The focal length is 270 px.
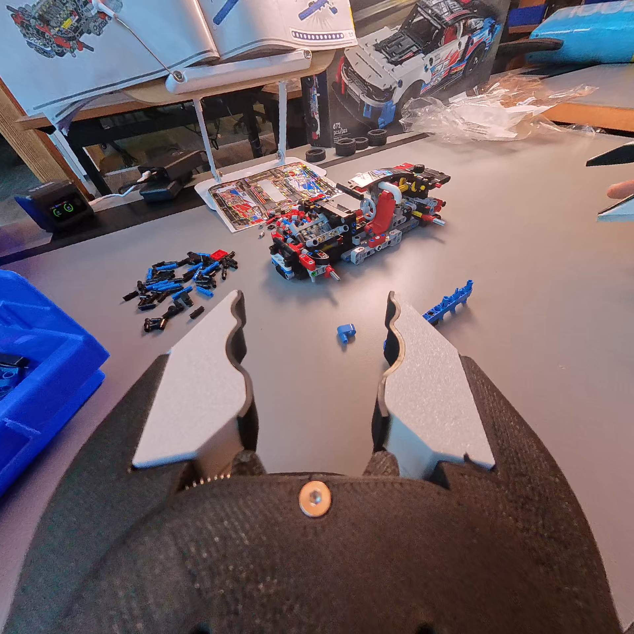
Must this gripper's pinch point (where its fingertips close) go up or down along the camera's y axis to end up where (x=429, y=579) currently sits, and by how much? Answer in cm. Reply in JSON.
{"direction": "down", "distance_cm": 5.5}

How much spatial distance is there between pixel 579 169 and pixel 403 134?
1.191 ft

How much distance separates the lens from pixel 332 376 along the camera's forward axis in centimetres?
20.8

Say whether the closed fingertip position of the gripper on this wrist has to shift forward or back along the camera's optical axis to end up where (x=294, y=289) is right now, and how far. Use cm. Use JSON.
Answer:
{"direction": "forward", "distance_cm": 13.2}

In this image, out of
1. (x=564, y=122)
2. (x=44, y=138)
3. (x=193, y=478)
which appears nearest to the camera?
(x=193, y=478)

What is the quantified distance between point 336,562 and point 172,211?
21.13 inches

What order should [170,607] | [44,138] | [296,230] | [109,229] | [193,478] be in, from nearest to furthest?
[170,607]
[193,478]
[296,230]
[109,229]
[44,138]

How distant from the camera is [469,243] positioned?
0.308m

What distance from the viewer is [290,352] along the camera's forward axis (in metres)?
0.228

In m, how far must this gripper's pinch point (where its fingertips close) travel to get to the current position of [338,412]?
0.091

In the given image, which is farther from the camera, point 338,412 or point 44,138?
point 44,138

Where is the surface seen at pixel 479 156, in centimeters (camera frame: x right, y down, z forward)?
(29.6, -29.2, 48.4)

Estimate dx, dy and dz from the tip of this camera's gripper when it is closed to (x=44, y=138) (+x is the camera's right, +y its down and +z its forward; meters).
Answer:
(-1.844, -1.193, 1.647)

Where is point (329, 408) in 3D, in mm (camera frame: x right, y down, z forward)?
(9, 66, 191)

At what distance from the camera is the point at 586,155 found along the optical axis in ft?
1.432

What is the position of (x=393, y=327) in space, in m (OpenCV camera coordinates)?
(0.030, 0.004, 0.104)

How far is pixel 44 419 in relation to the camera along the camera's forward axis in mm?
172

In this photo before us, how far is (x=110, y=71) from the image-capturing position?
31.2 centimetres

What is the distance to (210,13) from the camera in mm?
330

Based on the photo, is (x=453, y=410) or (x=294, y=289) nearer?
(x=453, y=410)

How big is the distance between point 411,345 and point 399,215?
280 mm

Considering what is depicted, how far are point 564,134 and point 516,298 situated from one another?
0.515m

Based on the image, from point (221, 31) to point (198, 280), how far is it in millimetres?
321

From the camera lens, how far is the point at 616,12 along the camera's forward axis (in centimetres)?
68.7

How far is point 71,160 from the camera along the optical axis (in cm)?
281.6

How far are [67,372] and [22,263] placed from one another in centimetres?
34.7

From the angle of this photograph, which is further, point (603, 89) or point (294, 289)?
point (603, 89)
